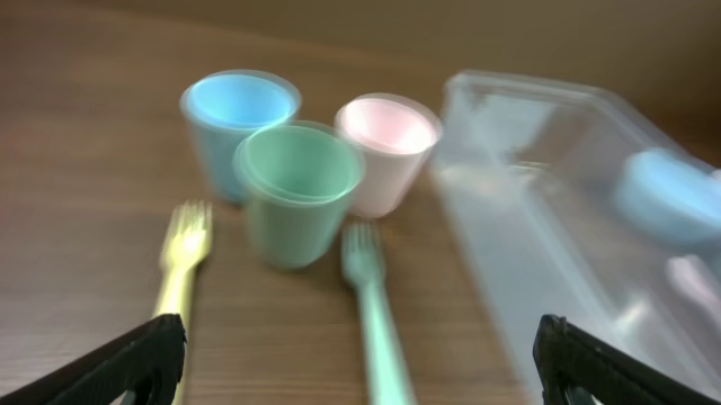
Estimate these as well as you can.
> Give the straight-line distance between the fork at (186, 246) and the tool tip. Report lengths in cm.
About 20.9 centimetres.
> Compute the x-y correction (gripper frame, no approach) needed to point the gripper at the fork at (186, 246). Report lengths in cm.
The alignment correction needed for the fork at (186, 246) in the end effector's frame is 12.5 centimetres left and 7.2 centimetres down.
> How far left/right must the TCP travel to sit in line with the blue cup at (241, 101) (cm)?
9.9 centimetres left to line up with the blue cup at (241, 101).
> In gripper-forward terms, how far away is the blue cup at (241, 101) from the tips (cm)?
23.9 centimetres along the approach axis.
